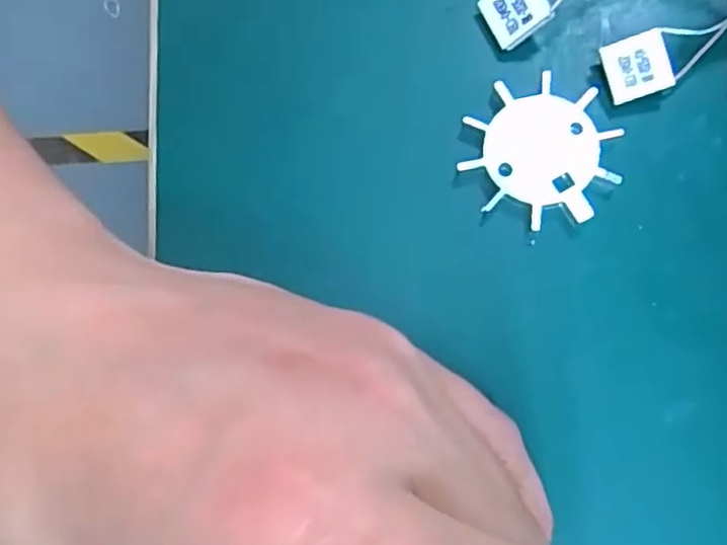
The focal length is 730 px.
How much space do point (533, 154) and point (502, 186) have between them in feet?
0.038

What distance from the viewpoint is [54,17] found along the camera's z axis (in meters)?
0.480

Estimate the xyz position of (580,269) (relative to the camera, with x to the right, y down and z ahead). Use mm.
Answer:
(56, -1, 187)

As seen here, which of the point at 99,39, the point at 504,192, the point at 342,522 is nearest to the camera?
the point at 342,522

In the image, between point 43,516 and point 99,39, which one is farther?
point 99,39

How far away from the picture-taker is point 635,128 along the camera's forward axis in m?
0.188

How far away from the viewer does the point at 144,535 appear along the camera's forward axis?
0.356ft

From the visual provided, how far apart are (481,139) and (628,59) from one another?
0.042m

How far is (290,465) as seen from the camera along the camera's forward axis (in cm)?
10.7

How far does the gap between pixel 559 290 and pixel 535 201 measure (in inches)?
0.96

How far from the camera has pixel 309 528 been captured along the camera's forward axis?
10.2cm

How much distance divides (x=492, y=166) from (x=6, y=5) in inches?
16.13

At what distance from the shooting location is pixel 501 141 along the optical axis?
0.614ft

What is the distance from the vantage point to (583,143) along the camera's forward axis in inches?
7.34

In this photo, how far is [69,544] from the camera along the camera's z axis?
0.121 m

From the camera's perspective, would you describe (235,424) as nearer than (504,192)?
Yes

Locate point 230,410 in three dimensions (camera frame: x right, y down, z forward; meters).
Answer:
(-0.021, 0.022, 0.115)

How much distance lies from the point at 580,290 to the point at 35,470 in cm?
13.2

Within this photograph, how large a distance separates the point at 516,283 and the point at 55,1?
1.342 feet

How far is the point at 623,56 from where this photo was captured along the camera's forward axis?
0.613 feet

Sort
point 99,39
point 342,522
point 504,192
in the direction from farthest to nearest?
point 99,39, point 504,192, point 342,522

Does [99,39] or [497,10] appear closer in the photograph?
[497,10]

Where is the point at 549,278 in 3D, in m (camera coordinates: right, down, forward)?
(0.048, 0.001, 0.189)
